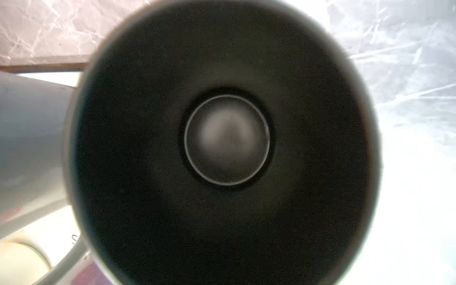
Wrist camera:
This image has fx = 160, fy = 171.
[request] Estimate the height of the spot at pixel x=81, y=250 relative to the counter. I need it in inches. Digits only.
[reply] 1.8
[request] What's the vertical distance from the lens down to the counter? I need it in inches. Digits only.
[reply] 5.6
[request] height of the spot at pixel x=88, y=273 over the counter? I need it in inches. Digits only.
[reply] 1.2
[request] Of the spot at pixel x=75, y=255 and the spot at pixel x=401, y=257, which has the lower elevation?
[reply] spot at pixel x=401, y=257
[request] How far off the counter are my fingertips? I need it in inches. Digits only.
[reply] 2.1
